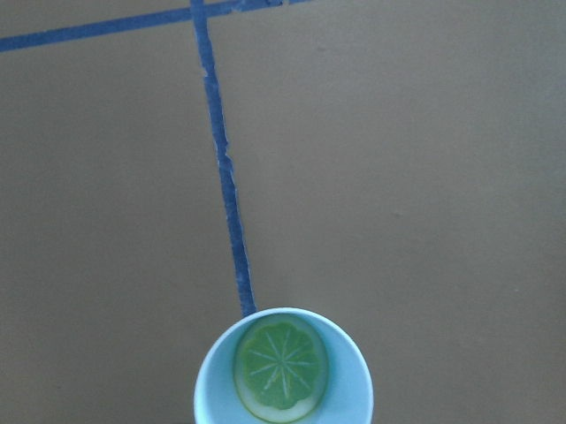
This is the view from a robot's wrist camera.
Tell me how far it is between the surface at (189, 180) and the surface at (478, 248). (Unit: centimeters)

It comes to 19.6 cm.

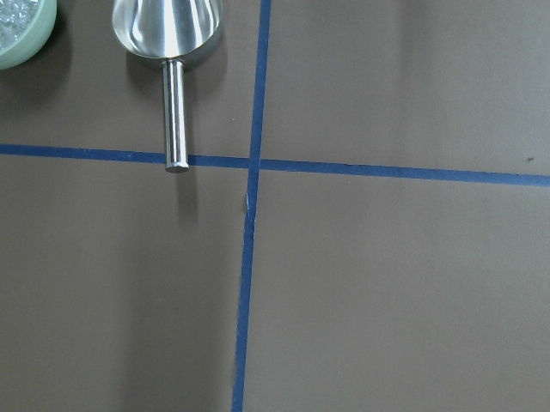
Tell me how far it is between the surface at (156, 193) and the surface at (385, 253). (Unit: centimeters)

It comes to 22.0 cm.

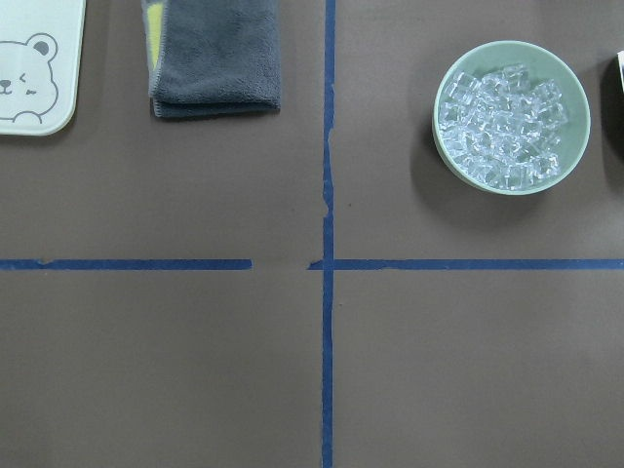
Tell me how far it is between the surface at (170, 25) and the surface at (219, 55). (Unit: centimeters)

It comes to 5.5 cm.

